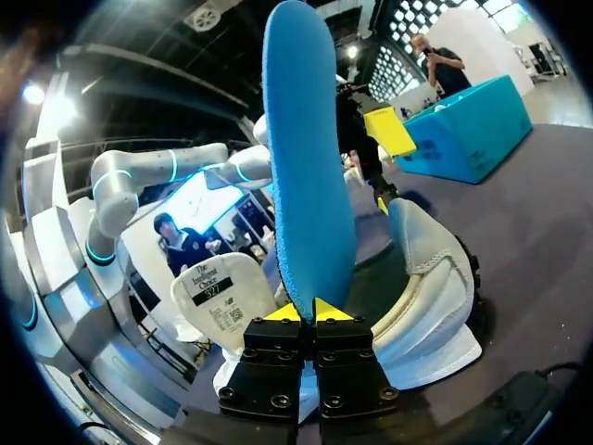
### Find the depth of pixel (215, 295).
approximately 0.136 m

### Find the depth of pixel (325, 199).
approximately 0.112 m

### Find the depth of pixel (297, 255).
approximately 0.098 m

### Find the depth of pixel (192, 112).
approximately 3.789 m

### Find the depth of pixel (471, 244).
approximately 0.169 m

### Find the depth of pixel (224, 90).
approximately 4.089 m

